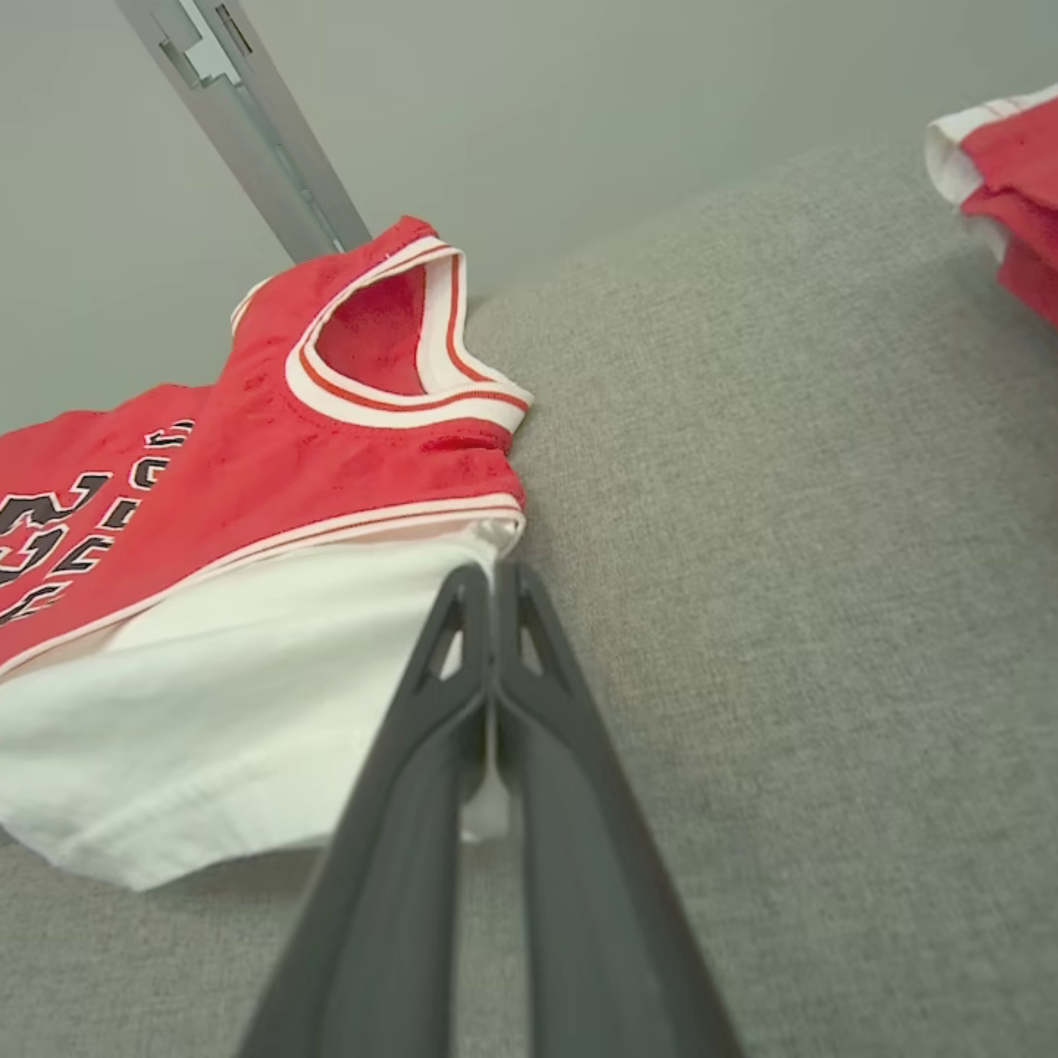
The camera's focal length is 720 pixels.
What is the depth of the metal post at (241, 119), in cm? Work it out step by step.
Actual size ≈ 6.8 cm
Endpoints: (211, 140), (286, 90)
Size in the image = √((286 − 211)² + (140 − 90)²) = 90 px
Distance from the camera = focal length × actual size ÷ size in the image = 720 × 6.8 ÷ 90 = 54.4 cm
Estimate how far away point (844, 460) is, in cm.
18.5
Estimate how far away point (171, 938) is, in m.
0.172
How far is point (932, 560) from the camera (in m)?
0.159
